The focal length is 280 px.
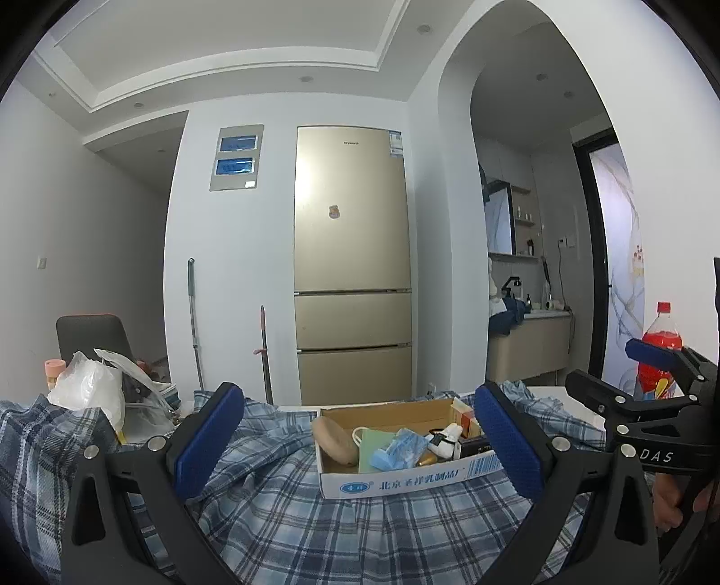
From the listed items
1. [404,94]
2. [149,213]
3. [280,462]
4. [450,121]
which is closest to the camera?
[280,462]

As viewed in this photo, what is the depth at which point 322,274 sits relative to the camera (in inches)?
46.14

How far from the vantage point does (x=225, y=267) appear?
1561 mm

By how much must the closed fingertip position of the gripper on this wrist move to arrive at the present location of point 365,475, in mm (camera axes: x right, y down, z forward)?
(6, 145, 119)

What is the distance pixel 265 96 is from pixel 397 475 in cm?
227.7

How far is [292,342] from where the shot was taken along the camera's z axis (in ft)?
5.417

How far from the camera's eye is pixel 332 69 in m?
1.358

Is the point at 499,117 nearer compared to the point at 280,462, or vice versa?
the point at 280,462

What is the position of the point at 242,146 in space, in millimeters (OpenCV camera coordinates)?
(-796, -1067, 1536)

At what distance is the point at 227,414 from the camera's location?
0.094m

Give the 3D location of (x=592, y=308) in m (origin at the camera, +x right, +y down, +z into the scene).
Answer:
(1.707, 0.039, 1.500)

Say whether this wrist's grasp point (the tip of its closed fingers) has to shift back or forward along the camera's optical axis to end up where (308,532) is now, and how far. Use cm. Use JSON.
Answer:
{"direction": "forward", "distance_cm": 6.6}

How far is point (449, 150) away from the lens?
4.419 ft

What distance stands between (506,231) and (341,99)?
1643 mm

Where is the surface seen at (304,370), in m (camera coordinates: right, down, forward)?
(-0.242, 0.293, 1.172)

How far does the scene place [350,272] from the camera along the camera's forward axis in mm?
1193

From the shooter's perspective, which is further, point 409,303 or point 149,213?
point 149,213

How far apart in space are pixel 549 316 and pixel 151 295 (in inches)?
165.11

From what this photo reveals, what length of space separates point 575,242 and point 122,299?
4435 mm

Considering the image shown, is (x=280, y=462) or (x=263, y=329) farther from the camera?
(x=263, y=329)

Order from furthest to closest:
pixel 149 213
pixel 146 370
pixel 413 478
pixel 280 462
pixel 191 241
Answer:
pixel 149 213
pixel 146 370
pixel 191 241
pixel 280 462
pixel 413 478

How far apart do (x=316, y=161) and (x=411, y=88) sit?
117.6cm

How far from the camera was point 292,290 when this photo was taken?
164.2 centimetres

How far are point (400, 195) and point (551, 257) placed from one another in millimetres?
1579

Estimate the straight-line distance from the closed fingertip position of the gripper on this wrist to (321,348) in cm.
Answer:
107.8

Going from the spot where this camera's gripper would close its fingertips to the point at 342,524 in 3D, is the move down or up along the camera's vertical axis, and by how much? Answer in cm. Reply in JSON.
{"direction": "down", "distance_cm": 18.5}

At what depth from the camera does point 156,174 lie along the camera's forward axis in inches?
94.01
